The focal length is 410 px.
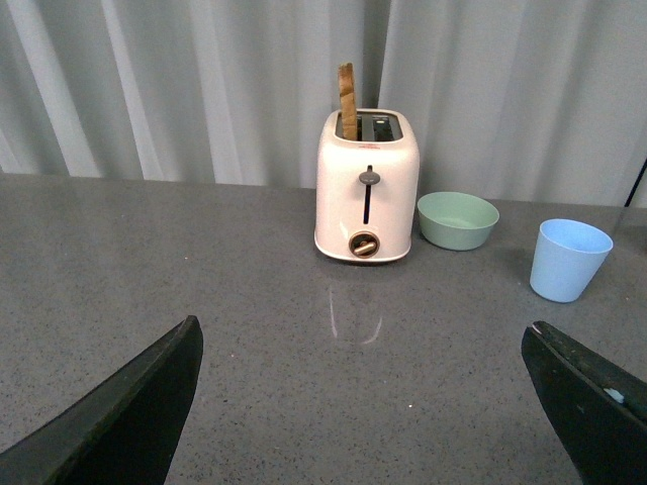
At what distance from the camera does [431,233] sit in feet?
1.950

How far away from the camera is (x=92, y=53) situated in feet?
2.270

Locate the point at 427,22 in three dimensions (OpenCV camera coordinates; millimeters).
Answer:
(158, -344, 610)

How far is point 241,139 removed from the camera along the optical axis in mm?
730

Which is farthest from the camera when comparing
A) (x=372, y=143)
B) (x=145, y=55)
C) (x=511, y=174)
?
(x=511, y=174)

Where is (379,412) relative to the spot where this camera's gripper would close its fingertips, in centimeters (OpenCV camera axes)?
(4.2, 12.6, 25.9)

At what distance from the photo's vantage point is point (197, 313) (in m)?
0.470

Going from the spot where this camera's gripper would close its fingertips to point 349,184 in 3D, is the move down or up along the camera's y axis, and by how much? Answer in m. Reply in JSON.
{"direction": "up", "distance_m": 0.098}

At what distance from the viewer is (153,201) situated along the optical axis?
0.733 m

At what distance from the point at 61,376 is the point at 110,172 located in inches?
21.56

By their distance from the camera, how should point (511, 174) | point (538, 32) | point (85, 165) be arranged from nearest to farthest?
point (538, 32) → point (511, 174) → point (85, 165)

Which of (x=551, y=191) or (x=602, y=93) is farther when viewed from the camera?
(x=551, y=191)

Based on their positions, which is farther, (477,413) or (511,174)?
(511,174)

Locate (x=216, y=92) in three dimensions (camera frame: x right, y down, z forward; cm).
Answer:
(-18.1, -26.5, 68.3)

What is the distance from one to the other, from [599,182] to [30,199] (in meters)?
1.036

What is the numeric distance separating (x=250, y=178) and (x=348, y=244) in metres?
0.336

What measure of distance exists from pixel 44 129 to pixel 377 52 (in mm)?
659

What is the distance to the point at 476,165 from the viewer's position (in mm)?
719

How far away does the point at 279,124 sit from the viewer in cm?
74.2

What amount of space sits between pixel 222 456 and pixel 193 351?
275 mm

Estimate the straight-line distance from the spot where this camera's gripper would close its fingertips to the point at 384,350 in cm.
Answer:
33.9

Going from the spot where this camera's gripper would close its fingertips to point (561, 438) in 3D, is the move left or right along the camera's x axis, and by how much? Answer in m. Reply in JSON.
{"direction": "right", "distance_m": 0.043}

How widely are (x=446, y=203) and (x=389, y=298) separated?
242 mm

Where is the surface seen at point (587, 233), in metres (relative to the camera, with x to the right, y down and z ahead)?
(0.328, -0.018, 0.495)

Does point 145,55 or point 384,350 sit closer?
point 384,350

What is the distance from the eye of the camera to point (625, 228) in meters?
0.663

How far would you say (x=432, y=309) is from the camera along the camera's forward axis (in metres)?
0.483
